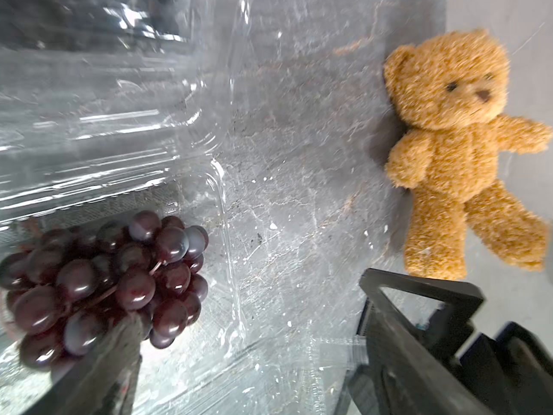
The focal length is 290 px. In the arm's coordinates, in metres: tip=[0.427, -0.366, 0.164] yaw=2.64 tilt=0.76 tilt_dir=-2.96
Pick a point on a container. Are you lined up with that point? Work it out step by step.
Container: at (44, 50)
Spot straight below the gripper: (172, 269)
Gap right in the picture ≈ -0.055 m
Gap up in the picture ≈ 0.119 m
Picture right, in the arm's axes = (cos(yaw), sin(yaw)) = (cos(2.64), sin(2.64)) = (-0.877, 0.481)
Picture up, in the arm's axes = (-sin(yaw), cos(yaw)) = (-0.481, -0.877)
Move = gap right × picture right + gap up × picture up = -0.055 × (-0.877, 0.481) + 0.119 × (-0.481, -0.877) = (-0.009, -0.131) m
Goal = tip + move = (0.427, -0.366) + (-0.009, -0.131) = (0.418, -0.497) m
Length of the move = √((-0.009)² + (-0.131)²) = 0.131 m
Lined up (within 0.02 m)? 0.131 ≥ 0.02, so no
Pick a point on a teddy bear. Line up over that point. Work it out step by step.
Teddy bear: at (447, 79)
Spot straight below the gripper: (172, 269)
Gap right in the picture ≈ 0.322 m
Gap up in the picture ≈ 0.146 m
Picture right, in the arm's axes = (cos(yaw), sin(yaw)) = (cos(2.64), sin(2.64)) = (-0.877, 0.481)
Picture up, in the arm's axes = (-sin(yaw), cos(yaw)) = (-0.481, -0.877)
Move = gap right × picture right + gap up × picture up = 0.322 × (-0.877, 0.481) + 0.146 × (-0.481, -0.877) = (-0.353, 0.027) m
Goal = tip + move = (0.427, -0.366) + (-0.353, 0.027) = (0.074, -0.339) m
Length of the move = √((-0.353)² + 0.027²) = 0.354 m
Lined up before moving (within 0.02 m)? 0.354 ≥ 0.02, so no
